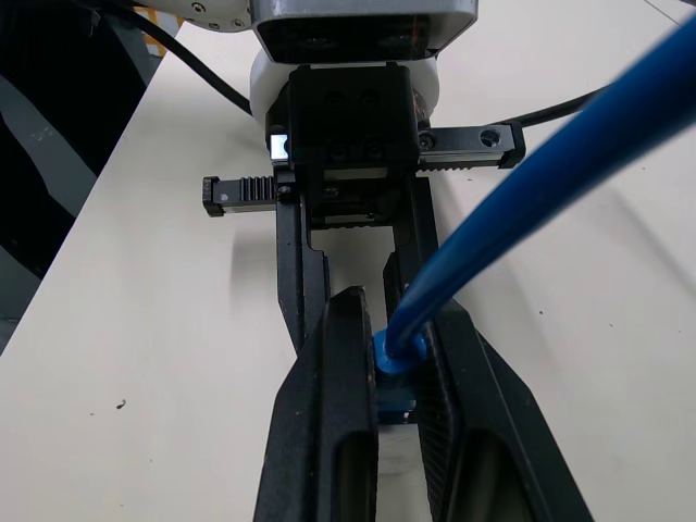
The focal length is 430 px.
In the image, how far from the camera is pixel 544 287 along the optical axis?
18.3 cm

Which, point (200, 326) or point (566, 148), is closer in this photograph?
point (566, 148)

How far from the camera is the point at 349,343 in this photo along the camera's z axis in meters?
0.071

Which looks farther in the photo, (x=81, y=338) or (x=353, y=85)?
(x=81, y=338)

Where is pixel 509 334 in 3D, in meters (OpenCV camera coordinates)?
(0.066, 0.029, 0.172)

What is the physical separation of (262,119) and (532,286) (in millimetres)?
130

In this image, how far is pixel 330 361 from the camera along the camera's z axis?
0.068 m

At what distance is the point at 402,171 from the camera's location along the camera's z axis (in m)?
0.125

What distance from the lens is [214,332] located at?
173mm

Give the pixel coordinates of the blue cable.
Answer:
(544, 186)

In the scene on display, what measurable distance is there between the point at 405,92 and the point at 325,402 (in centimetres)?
9.3

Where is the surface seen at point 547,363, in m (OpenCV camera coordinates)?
(0.078, 0.039, 0.164)

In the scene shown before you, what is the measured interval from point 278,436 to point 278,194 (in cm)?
8.2

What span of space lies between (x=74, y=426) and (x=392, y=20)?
169mm

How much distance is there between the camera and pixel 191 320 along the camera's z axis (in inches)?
6.91

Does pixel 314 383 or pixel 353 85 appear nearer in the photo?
pixel 314 383

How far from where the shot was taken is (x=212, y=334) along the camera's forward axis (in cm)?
17.2

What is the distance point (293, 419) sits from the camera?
0.062 metres
